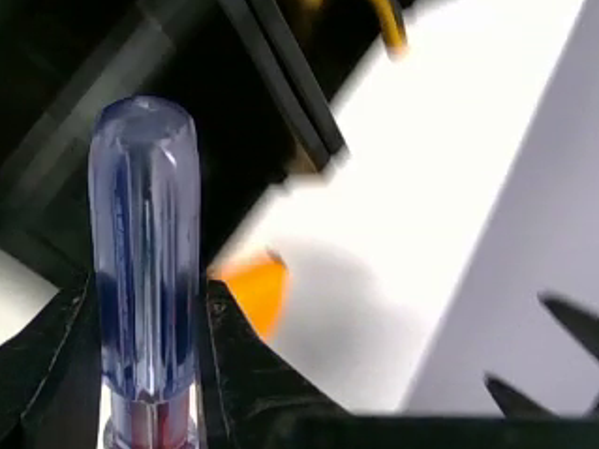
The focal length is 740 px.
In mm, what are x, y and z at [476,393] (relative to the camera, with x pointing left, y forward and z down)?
(-183, 822, 179)

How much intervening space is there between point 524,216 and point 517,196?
0.023 metres

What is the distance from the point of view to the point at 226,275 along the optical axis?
0.452 metres

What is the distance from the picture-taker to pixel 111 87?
0.225 metres

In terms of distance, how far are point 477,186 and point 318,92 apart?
0.415 metres

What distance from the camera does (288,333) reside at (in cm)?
54.5

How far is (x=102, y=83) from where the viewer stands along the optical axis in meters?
0.223

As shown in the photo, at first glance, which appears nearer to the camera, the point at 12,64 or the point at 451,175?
the point at 12,64

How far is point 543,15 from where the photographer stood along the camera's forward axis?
66.5 centimetres

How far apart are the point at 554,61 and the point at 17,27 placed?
58.5 centimetres

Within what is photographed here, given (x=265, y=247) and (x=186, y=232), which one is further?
(x=265, y=247)

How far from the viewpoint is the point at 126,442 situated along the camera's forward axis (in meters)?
0.158

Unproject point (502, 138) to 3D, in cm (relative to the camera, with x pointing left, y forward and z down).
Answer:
(-18.0, 70.2, -7.8)

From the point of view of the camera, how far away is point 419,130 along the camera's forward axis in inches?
22.67

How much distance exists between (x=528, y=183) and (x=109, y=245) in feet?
2.388

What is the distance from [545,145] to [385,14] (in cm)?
46.2

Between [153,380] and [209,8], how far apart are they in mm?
148

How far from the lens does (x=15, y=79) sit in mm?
236

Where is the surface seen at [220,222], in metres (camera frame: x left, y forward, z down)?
(0.041, 0.377, -0.001)

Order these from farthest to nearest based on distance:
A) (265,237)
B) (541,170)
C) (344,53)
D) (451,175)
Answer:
(541,170) → (451,175) → (265,237) → (344,53)

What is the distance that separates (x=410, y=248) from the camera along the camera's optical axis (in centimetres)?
64.7

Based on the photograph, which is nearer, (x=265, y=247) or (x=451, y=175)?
(x=265, y=247)

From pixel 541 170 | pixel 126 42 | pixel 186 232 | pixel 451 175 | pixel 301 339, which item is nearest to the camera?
pixel 186 232
